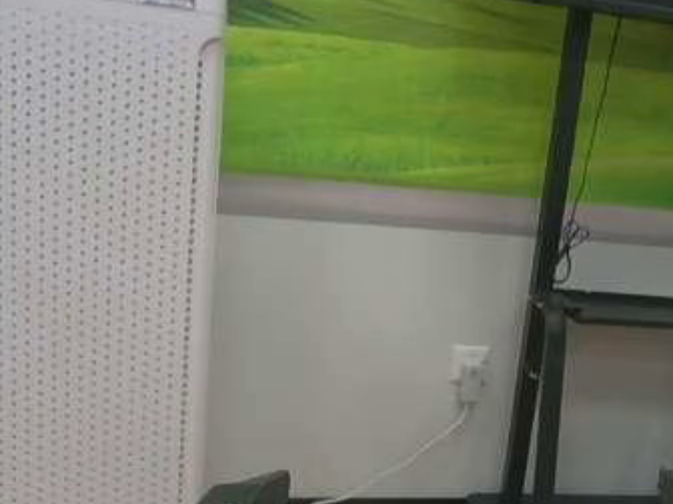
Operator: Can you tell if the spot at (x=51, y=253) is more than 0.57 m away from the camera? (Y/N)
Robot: Y
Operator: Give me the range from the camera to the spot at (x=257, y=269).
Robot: about 1.65 m
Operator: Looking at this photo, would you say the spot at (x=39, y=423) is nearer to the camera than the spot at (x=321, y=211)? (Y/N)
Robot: Y
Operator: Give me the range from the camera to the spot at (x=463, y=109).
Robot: about 1.63 m
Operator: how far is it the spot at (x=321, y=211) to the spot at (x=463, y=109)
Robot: about 0.36 m
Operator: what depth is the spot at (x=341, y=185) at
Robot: about 1.63 m
